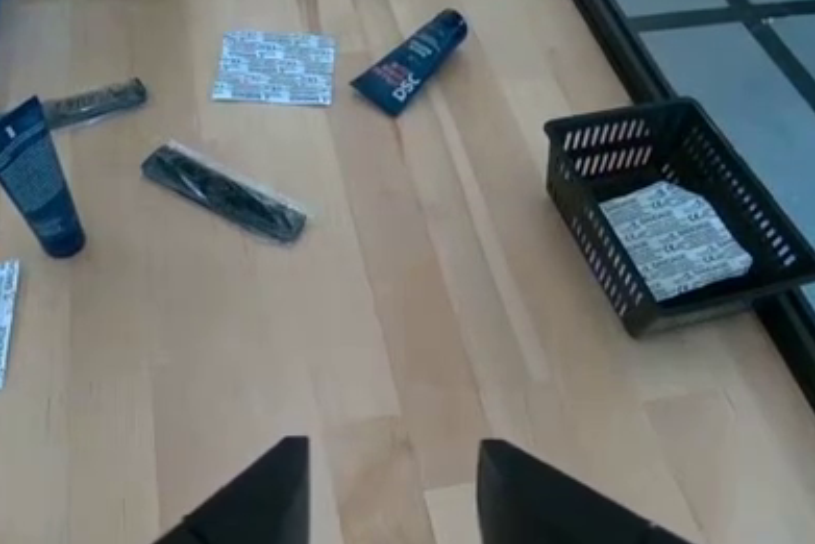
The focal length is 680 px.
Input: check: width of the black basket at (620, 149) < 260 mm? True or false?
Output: true
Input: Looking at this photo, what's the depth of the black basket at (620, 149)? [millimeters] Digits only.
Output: 464
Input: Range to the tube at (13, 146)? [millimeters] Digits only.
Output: 366
